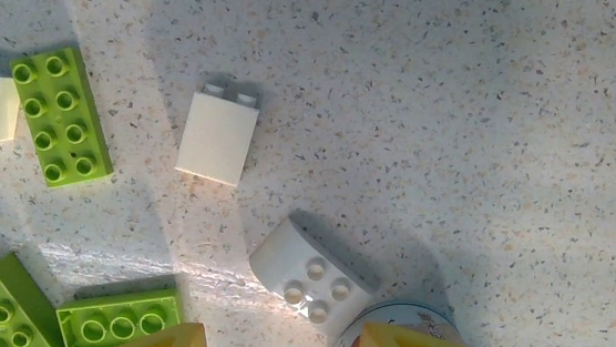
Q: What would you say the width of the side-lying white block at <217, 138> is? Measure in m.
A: ~0.031 meters
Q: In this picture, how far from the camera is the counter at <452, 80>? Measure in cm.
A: ~21.2 centimeters
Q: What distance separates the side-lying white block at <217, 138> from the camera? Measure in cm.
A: ~20.3 centimeters
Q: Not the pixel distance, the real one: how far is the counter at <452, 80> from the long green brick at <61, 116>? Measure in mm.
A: ~191 millimeters
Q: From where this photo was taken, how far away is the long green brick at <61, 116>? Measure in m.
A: ~0.208 meters
